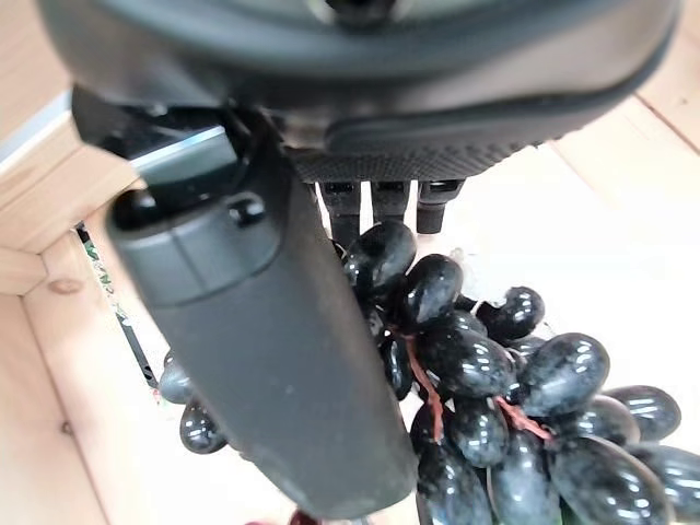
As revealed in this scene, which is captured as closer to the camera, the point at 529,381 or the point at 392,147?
the point at 392,147

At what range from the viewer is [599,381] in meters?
0.09

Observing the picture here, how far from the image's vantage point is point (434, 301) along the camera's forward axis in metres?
0.09

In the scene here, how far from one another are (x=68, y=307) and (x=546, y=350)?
11.68 inches

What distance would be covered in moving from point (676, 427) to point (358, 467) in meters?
0.10

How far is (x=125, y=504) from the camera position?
190mm

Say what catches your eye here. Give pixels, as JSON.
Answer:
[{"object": "black grapes", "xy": [514, 383]}]

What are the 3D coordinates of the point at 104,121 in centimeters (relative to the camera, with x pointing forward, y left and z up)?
(5.1, 3.8, 2.4)

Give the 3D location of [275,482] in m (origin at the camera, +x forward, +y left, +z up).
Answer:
(0.082, 0.018, -0.052)

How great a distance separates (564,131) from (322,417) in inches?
2.90

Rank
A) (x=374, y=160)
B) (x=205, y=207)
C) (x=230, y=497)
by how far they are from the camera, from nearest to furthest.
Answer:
1. (x=205, y=207)
2. (x=374, y=160)
3. (x=230, y=497)

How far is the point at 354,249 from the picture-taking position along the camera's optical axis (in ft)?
0.32

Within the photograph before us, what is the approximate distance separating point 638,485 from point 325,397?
7.7cm

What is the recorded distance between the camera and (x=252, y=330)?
60 mm

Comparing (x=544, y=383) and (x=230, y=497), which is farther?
(x=230, y=497)

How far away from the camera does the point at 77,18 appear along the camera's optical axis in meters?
0.04

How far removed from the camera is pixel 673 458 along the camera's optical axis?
8.4cm

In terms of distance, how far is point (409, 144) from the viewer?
6.2cm
